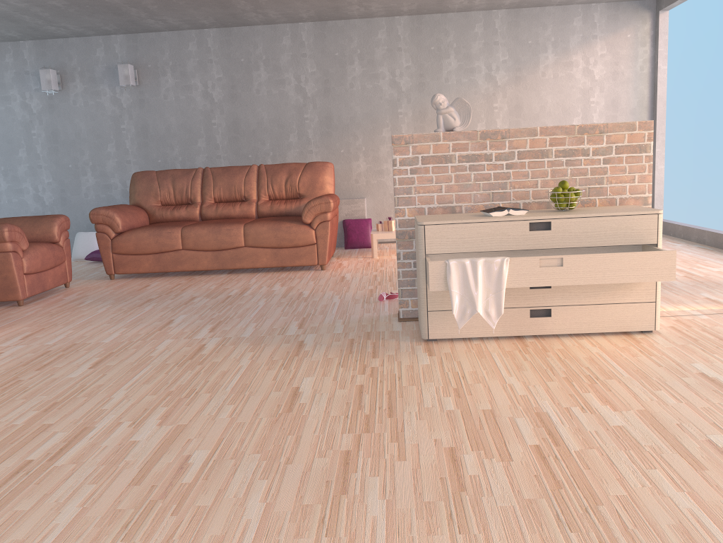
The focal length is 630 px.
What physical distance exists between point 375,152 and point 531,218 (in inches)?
166

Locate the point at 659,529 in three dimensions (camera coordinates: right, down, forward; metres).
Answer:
(0.72, 0.62, 1.51)

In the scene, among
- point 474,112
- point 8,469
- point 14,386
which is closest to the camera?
point 8,469

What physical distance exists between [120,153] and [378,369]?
5523 mm

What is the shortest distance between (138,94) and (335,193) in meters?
2.48

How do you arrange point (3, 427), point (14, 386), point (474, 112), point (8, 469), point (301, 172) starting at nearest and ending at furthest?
point (8, 469), point (3, 427), point (14, 386), point (301, 172), point (474, 112)

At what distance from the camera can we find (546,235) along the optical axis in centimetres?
305

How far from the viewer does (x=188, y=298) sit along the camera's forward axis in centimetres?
462

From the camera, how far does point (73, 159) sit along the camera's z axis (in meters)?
7.22

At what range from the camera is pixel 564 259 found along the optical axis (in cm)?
285

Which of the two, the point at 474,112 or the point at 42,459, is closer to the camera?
the point at 42,459

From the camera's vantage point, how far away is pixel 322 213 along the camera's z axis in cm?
546

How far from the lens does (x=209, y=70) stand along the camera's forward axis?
6983mm

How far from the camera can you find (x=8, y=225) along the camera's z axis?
451 centimetres

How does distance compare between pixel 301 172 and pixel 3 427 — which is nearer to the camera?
pixel 3 427

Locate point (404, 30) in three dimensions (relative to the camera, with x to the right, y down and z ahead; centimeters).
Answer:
(47, -263, 682)

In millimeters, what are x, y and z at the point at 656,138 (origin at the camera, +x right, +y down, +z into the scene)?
(3206, -1447, 6809)

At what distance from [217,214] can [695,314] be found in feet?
13.9

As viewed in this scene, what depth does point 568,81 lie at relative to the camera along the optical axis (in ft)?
22.4

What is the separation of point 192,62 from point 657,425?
20.8ft

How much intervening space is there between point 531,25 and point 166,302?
16.0 ft

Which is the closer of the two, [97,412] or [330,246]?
[97,412]

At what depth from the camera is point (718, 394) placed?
7.59ft
